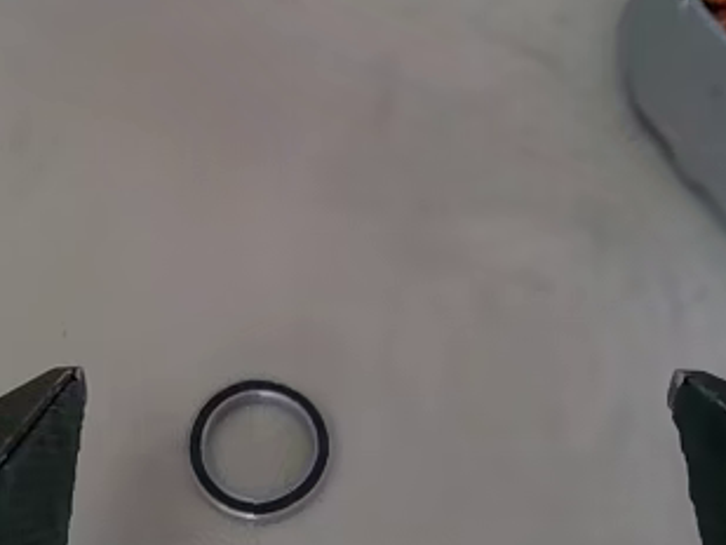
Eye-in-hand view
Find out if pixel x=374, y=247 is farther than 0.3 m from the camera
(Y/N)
N
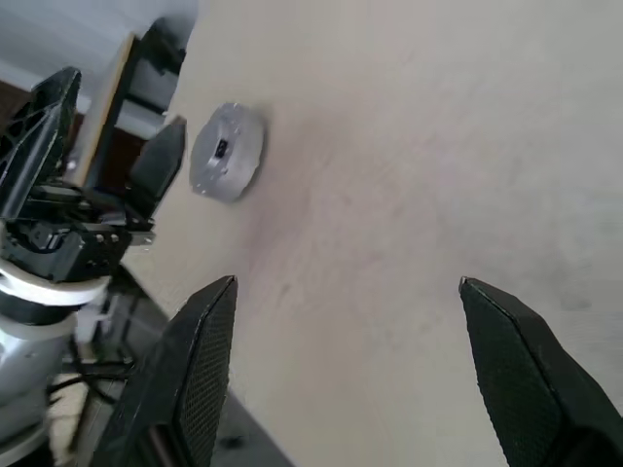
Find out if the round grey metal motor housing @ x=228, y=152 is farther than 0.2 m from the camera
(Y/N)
Y
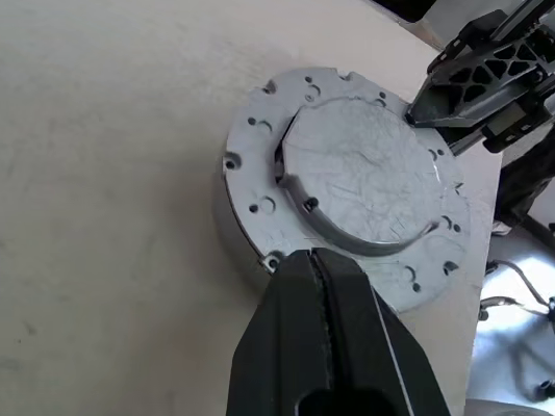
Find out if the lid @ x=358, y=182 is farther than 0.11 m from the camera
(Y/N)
Y
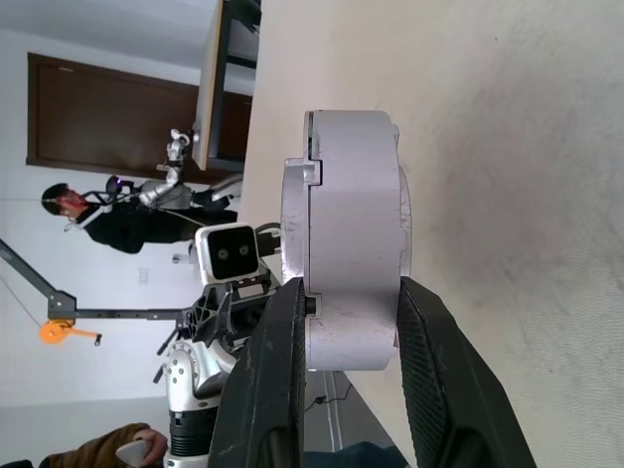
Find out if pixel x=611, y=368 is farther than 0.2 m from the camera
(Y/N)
N
